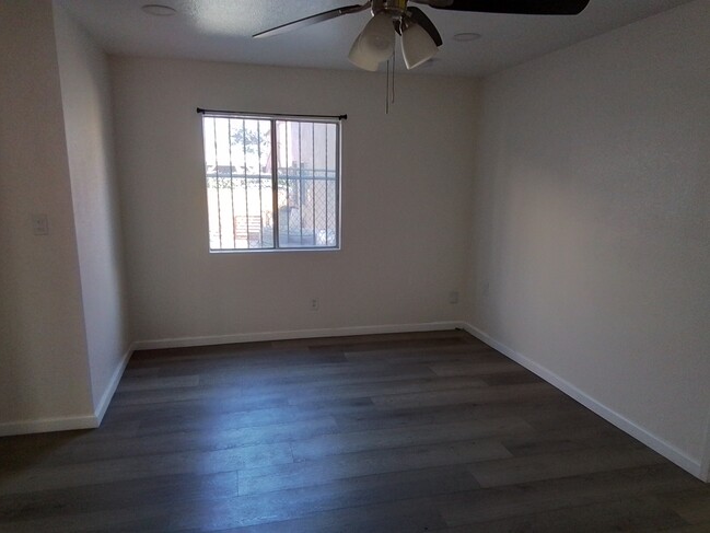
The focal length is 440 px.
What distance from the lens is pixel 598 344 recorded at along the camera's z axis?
2.82m

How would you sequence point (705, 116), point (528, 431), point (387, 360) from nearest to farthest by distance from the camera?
point (705, 116) < point (528, 431) < point (387, 360)

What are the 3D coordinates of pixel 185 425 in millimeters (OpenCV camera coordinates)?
(-1018, 952, 2635)

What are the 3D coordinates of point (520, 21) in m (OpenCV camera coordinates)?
(0.93, -1.39, 2.49)

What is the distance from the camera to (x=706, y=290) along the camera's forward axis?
85.1 inches

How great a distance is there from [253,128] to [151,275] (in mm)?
1502

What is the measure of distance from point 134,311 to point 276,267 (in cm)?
124

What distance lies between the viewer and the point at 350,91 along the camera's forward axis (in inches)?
150

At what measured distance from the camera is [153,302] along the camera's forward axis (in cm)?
373

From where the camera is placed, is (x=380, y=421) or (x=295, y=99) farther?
(x=295, y=99)

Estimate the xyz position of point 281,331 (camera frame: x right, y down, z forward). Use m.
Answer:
(-0.68, 0.60, 4.05)

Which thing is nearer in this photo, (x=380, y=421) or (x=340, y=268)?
(x=380, y=421)

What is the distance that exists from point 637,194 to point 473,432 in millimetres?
1670

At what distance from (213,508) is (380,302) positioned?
2537 millimetres

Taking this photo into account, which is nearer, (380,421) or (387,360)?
(380,421)

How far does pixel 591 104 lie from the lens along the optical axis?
2.79 m

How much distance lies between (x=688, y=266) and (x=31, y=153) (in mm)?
3437

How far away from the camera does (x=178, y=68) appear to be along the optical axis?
344 cm

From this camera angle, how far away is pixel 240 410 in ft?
9.20

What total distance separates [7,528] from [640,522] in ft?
8.85

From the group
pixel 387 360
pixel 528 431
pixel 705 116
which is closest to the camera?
pixel 705 116

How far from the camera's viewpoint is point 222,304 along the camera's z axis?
3867 millimetres

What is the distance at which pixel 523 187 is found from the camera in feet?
11.4
